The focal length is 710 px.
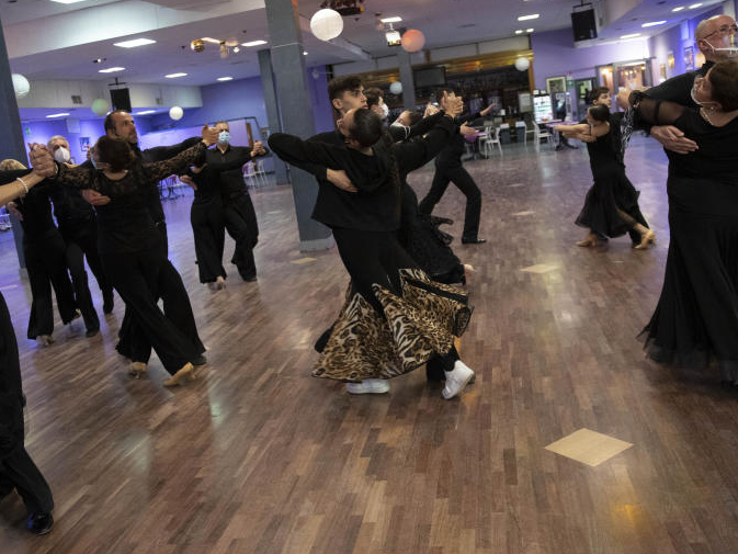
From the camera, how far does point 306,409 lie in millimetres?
3729

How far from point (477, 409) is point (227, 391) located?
1.53 metres

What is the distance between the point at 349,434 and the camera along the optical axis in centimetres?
334

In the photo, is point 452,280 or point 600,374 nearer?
point 600,374

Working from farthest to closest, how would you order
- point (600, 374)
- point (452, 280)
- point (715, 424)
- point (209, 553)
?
point (452, 280)
point (600, 374)
point (715, 424)
point (209, 553)

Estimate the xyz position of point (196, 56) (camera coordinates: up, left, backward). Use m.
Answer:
(5.90, 4.61, -18.66)

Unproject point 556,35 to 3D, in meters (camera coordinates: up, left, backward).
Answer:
(9.50, -7.37, -27.92)

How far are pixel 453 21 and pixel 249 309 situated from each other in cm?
1673

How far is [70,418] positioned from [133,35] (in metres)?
11.1

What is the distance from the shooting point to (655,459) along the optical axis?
275cm

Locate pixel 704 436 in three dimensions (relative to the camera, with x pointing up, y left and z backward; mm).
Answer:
(-622, -1316, -2875)

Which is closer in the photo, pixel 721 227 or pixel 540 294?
pixel 721 227

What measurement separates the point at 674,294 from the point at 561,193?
8.06m

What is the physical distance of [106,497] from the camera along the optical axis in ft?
9.95

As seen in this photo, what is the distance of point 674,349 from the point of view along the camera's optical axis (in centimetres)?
334

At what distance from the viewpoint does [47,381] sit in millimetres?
4874

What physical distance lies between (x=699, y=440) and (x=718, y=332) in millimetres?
550

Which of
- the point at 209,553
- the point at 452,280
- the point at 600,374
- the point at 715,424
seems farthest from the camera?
the point at 452,280

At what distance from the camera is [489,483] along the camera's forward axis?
107 inches

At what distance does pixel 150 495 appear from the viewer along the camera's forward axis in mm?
2999

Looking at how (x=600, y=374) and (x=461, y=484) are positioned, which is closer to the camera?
(x=461, y=484)

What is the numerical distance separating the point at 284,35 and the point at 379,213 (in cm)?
575

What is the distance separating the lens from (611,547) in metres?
2.24
